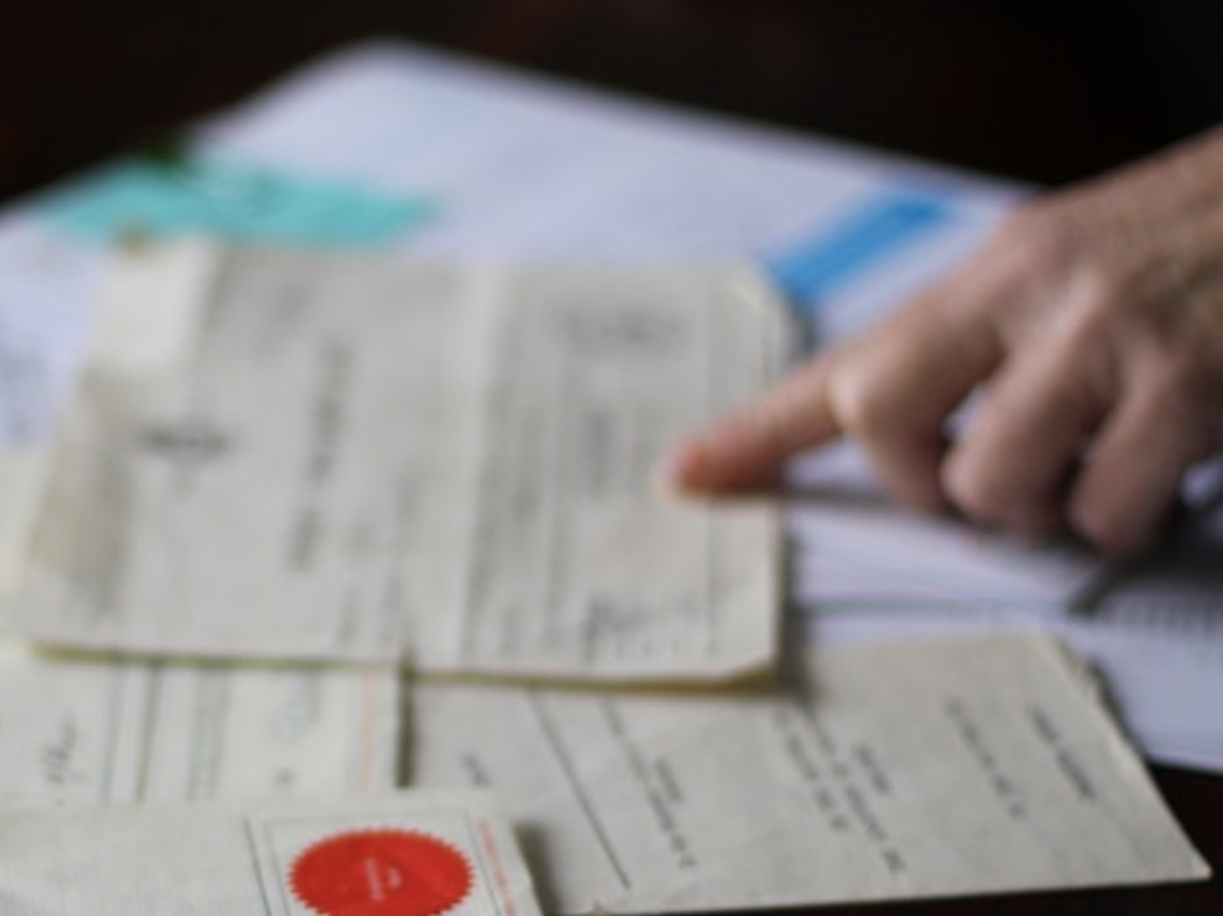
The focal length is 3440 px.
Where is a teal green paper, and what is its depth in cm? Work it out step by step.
Location: (230, 207)
Endpoints: (48, 197), (428, 212)
Span in the image = √((428 - 48)² + (212 - 197)²) = 380 px
Physical span ≈ 12.7 cm
Distance from the camera = focal length × physical span / span in the image = 3440 × 12.7 / 380 = 115.0 cm
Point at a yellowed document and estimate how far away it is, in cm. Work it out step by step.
Location: (812, 781)
Endpoints: (413, 781), (1148, 781)
Span in the image = 1148 - 413 = 735 px
Physical span ≈ 18.2 cm
Distance from the camera = focal length × physical span / span in the image = 3440 × 18.2 / 735 = 85.2 cm
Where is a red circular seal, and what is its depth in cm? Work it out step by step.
Location: (382, 878)
Endpoints: (293, 878), (470, 875)
Span in the image = √((470 - 293)² + (878 - 875)²) = 177 px
Physical span ≈ 4.1 cm
Distance from the camera = focal length × physical span / span in the image = 3440 × 4.1 / 177 = 79.7 cm
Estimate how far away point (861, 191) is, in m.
1.159
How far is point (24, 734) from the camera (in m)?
0.862
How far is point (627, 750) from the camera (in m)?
0.866
